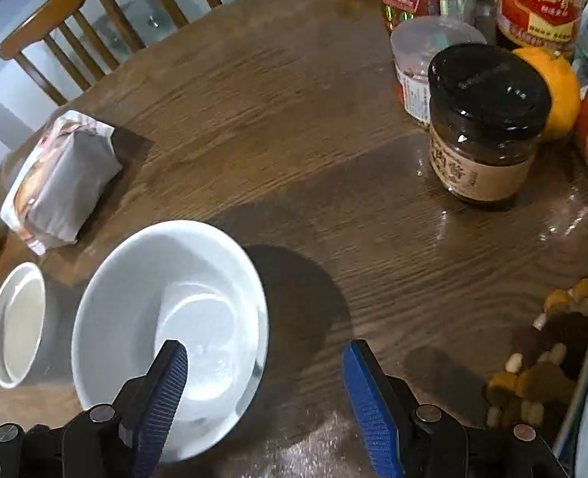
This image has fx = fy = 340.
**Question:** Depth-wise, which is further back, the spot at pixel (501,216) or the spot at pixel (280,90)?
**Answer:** spot at pixel (280,90)

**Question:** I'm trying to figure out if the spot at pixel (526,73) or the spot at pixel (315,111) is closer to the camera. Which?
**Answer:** spot at pixel (526,73)

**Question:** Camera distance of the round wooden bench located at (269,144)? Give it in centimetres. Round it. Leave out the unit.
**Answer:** 23

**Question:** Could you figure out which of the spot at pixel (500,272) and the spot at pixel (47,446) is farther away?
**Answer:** spot at pixel (500,272)

